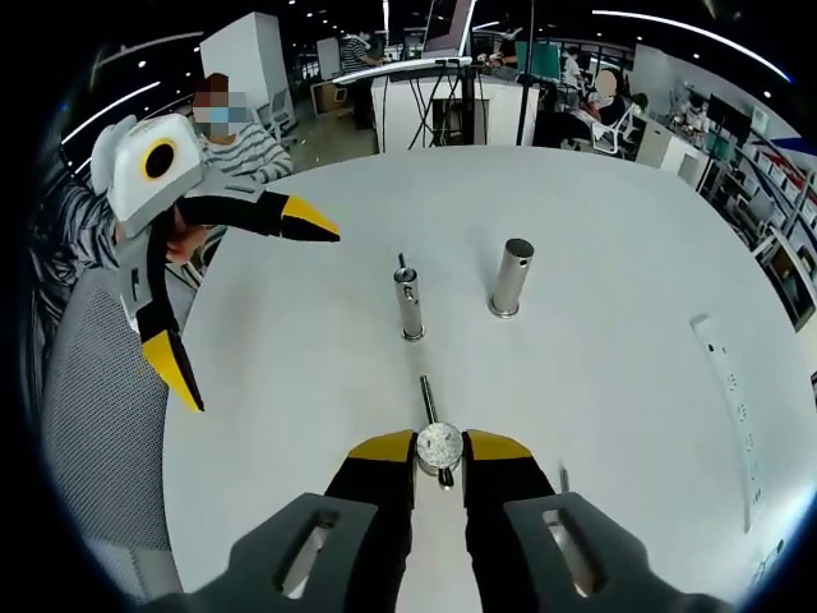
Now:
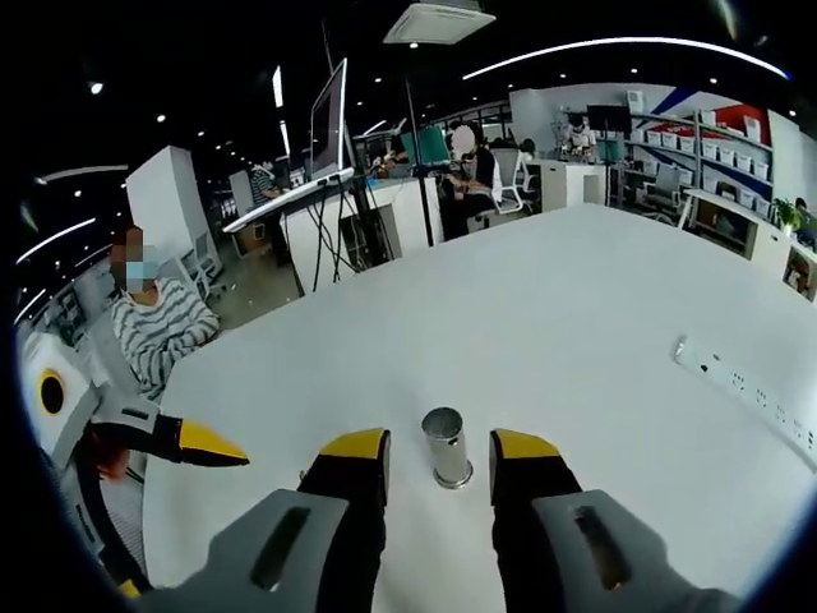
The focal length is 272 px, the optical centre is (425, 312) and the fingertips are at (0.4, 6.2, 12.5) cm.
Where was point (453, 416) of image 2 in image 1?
[527, 245]
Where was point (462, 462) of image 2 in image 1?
[513, 300]
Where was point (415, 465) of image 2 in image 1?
[474, 286]
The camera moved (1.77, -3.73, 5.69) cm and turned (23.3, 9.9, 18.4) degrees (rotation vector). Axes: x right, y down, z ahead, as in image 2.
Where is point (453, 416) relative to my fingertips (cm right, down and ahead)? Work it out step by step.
Match in image 1: (527, 245)
Lens distortion: too large to triangulate
Depth ≈ 12.3 cm
Right of the camera ≈ 1.3 cm
Down from the camera ≈ 5.0 cm
From the fingertips = (right, down, depth) - fingertips = (1.3, 5.0, 12.3) - (0.4, 6.2, 12.5) = (0.9, -1.2, -0.2) cm
Would closing now pinch that exact spot? maybe
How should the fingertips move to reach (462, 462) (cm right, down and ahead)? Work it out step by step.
Match in image 1: (513, 300)
Lens distortion: too large to triangulate
Depth ≈ 13.6 cm
Right of the camera ≈ 2.1 cm
Down from the camera ≈ 8.5 cm
From the fingertips = (right, down, depth) - fingertips = (2.1, 8.5, 13.6) - (0.4, 6.2, 12.5) = (1.7, 2.3, 1.1) cm
Would closing now pinch that exact spot? no
